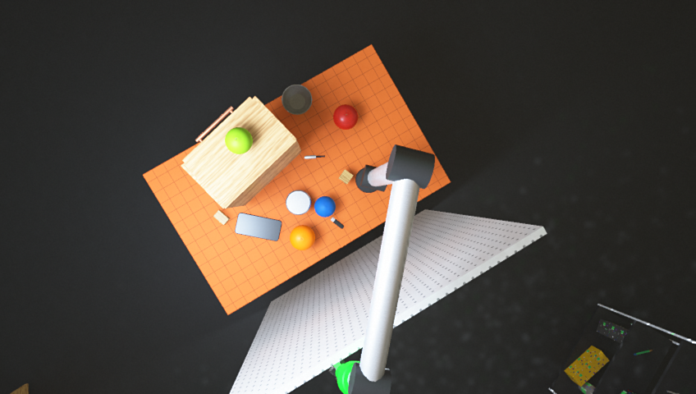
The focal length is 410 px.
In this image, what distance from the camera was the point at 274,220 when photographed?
1.407m

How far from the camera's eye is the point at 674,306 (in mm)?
2238

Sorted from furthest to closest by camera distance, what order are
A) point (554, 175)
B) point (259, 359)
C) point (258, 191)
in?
point (554, 175) → point (258, 191) → point (259, 359)

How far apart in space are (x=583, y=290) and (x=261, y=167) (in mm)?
1931

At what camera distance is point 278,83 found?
208.6cm

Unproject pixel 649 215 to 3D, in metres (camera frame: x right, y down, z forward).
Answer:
(1.618, 0.099, 2.225)

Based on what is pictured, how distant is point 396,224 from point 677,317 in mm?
2320

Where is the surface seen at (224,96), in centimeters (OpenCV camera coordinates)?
(-61.6, -50.1, 206.8)

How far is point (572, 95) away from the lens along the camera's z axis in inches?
86.26

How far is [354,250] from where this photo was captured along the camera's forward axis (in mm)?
2118

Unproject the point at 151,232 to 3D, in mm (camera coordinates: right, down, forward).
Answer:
(-971, 176, 2048)

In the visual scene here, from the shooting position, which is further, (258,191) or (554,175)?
(554,175)

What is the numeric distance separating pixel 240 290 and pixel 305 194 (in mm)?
393

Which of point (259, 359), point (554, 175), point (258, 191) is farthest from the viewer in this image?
point (554, 175)

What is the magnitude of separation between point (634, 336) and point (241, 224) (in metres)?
1.867

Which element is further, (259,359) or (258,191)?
(258,191)

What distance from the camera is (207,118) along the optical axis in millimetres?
2063

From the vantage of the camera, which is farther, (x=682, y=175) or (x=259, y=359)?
(x=682, y=175)

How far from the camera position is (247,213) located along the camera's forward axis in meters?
1.403

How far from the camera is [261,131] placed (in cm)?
111.3

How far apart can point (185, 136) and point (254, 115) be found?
109.7 cm

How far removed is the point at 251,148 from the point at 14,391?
6.085ft

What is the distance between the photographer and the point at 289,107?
4.607 ft
